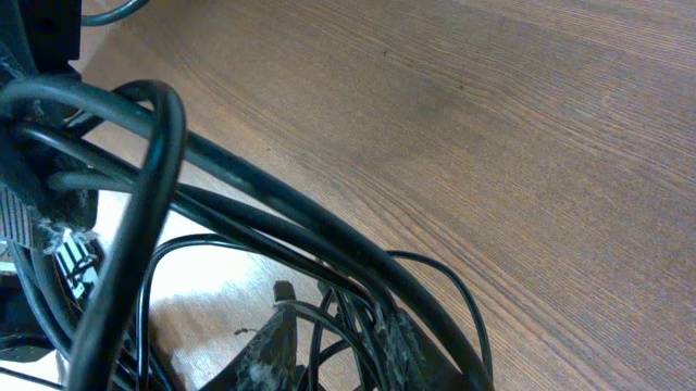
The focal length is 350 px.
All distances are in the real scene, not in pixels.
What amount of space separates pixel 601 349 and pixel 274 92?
476 millimetres

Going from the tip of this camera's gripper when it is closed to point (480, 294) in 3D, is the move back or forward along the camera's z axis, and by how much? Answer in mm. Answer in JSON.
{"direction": "forward", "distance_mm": 234}

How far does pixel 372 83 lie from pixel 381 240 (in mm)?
203

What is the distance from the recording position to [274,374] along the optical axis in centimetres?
6.5

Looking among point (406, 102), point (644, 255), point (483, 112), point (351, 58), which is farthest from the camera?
point (351, 58)

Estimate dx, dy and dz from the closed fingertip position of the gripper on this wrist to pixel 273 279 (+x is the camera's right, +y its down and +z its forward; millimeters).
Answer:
(-86, 68, 331)

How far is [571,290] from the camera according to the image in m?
0.30

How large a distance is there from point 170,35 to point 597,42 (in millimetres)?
698

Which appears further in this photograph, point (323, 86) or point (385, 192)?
point (323, 86)

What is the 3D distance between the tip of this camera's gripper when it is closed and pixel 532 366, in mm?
279

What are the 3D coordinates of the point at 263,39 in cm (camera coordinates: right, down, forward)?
(-13.0, -24.8, 56.2)

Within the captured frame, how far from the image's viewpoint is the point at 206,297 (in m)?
0.46

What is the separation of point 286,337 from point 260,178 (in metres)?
0.04

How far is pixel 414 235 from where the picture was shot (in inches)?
14.58

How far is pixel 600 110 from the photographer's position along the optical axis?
33.1 centimetres

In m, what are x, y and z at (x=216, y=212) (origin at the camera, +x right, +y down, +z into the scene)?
(-0.029, 0.004, 0.081)

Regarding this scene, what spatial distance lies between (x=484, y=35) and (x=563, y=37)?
0.08m

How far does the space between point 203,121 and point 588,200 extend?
0.53m

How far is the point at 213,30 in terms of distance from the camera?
625 mm

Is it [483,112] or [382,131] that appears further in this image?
[382,131]

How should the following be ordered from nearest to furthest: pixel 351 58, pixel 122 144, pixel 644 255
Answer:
pixel 644 255 < pixel 351 58 < pixel 122 144

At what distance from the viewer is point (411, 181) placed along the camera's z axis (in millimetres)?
389

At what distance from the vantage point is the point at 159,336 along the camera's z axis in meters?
0.47

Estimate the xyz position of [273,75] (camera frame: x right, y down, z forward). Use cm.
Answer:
(-10.7, -17.9, 52.8)

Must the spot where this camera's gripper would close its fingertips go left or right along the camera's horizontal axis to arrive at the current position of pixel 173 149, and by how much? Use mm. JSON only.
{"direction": "left", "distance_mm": 28}

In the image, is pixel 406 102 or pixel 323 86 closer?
pixel 406 102

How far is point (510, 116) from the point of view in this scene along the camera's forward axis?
0.36 m
